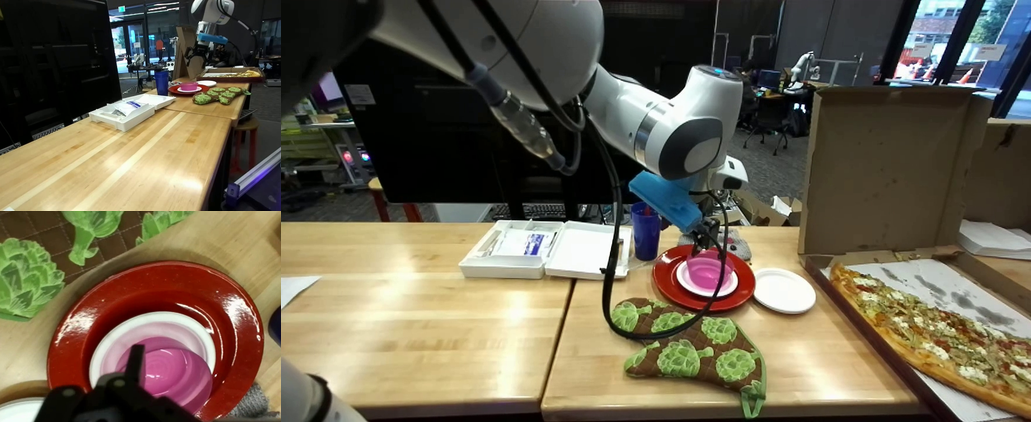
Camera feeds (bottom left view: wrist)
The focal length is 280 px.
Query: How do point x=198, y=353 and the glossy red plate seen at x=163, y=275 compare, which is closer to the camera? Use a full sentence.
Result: Looking at point x=198, y=353 and the glossy red plate seen at x=163, y=275, what sits nearer the lens is the glossy red plate seen at x=163, y=275.
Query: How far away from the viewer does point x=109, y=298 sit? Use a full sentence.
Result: The camera's distance to point x=109, y=298 comes out to 28.6 cm.
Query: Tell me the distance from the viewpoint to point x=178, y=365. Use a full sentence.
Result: In camera coordinates, point x=178, y=365 has a depth of 34.3 cm.
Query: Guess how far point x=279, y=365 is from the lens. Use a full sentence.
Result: From the viewpoint of this photo, point x=279, y=365 is 37.8 cm away.
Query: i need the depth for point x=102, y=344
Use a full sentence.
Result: The camera is separated from point x=102, y=344 by 30.4 cm.
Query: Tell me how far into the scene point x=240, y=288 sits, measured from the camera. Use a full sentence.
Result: From where the picture was taken, point x=240, y=288 is about 29.7 cm away.
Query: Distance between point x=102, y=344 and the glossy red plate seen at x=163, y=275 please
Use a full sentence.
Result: Going straight from point x=102, y=344 to the glossy red plate seen at x=163, y=275 covers 9.9 cm.
